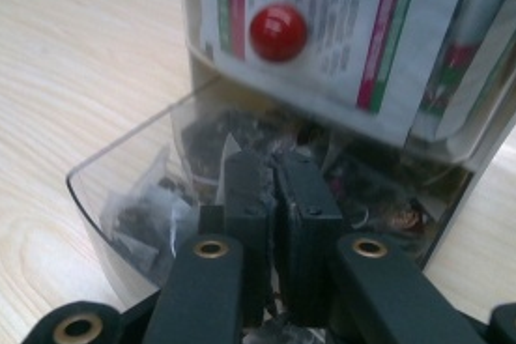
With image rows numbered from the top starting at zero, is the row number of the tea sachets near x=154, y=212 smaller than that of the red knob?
No.

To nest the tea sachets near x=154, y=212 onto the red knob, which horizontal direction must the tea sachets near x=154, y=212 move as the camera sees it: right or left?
Right.

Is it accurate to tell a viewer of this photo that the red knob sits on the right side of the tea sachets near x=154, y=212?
Yes.

